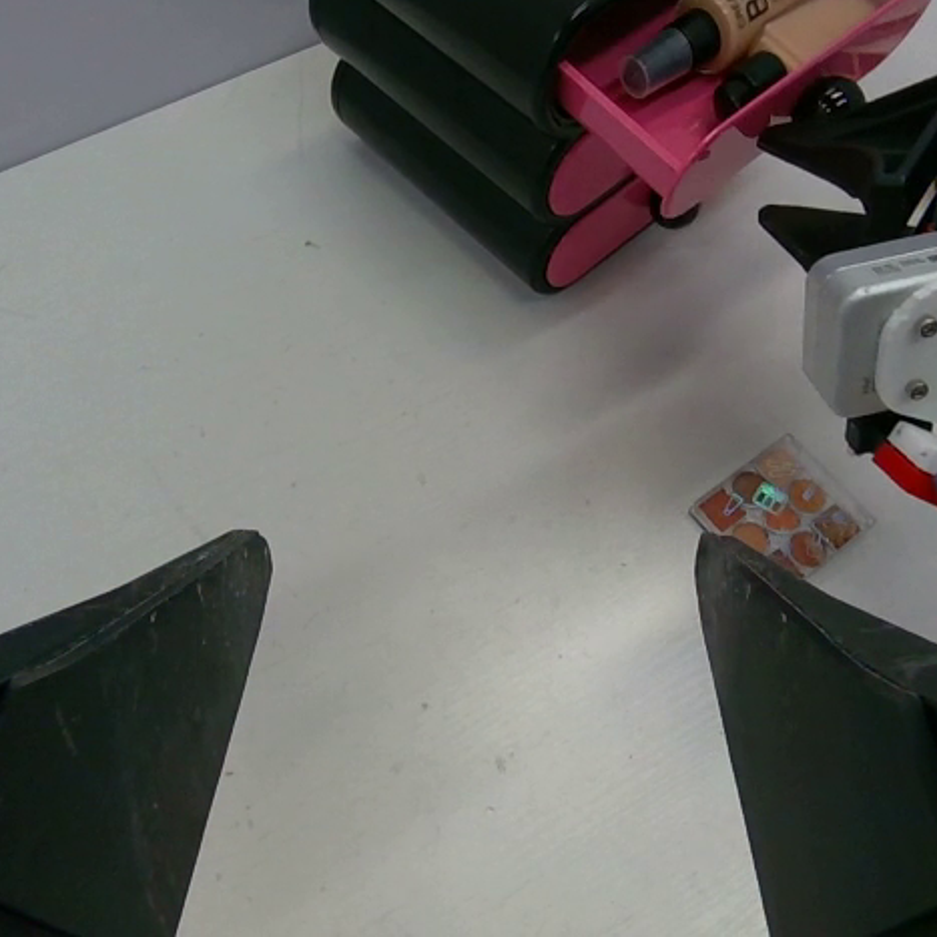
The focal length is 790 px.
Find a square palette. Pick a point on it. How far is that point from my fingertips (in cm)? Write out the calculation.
Where the fingertips would meet: pixel (478, 552), depth ≈ 14.9 cm
Square palette: pixel (777, 504), depth ≈ 41.2 cm
Forward = object depth - fingertip depth = 41.2 - 14.9 = 26.3 cm
Right of the fingertips ≈ 14.7 cm
Down from the fingertips ≈ 0.5 cm
Straight-line distance = √(forward² + right² + down²) = √(26.3² + 14.7² + 0.5²) = 30.1 cm
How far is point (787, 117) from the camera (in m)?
0.344
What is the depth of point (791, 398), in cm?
44.3
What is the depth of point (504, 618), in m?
0.393
